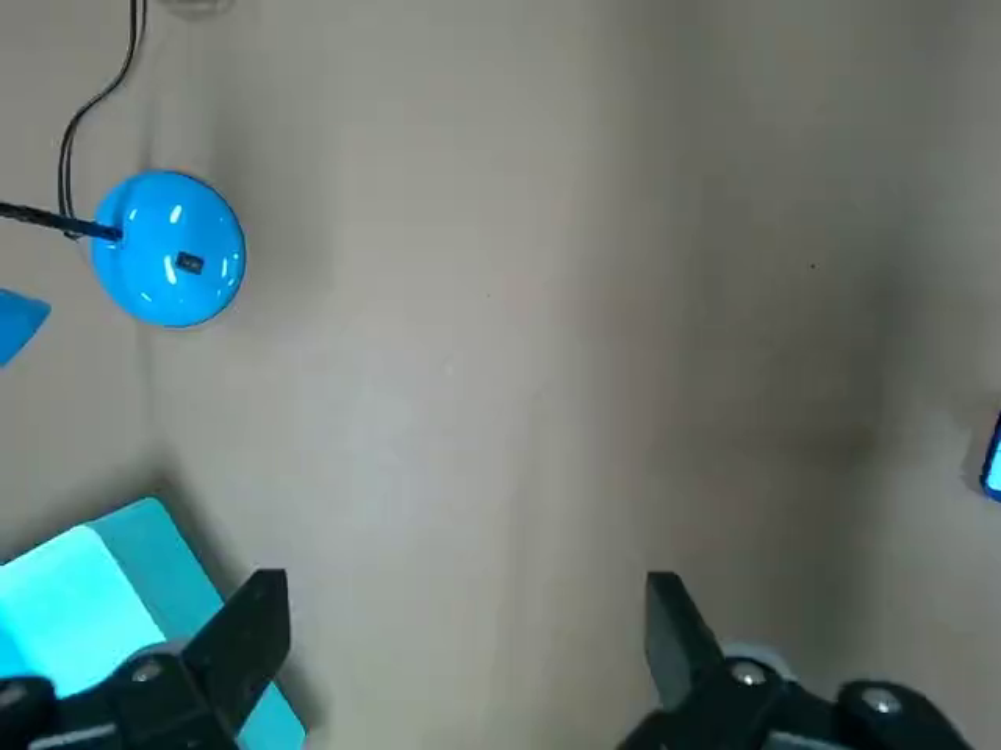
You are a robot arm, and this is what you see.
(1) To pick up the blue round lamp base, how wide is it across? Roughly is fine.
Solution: 14 cm
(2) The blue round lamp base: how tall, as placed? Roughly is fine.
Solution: 3 cm
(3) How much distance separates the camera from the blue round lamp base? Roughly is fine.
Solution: 54 cm
